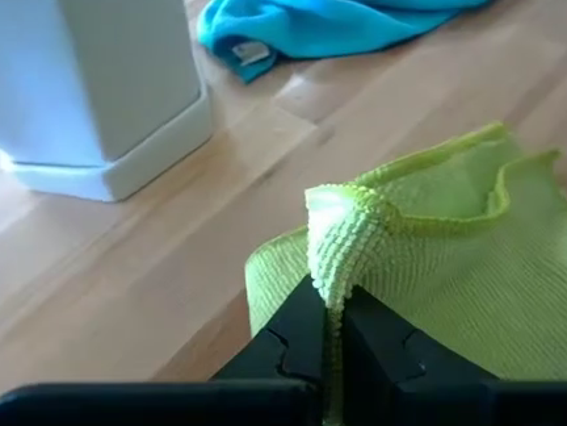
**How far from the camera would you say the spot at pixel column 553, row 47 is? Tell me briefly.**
Estimated at 25.0 cm.

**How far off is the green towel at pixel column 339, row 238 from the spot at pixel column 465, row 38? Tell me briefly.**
Roughly 23.4 cm in a straight line.

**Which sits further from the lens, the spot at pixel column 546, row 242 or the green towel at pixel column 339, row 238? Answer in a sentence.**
The spot at pixel column 546, row 242 sits farther back.

